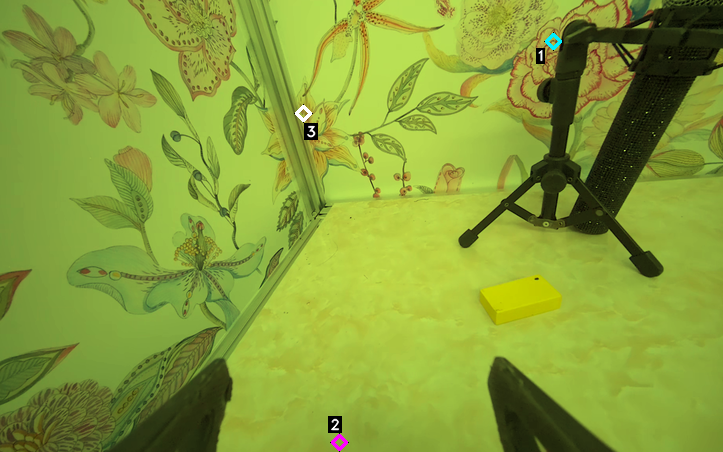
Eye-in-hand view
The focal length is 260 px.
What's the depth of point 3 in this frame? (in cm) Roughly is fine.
51 centimeters
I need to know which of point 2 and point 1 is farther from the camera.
Point 1
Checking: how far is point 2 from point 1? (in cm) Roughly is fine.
51 centimeters
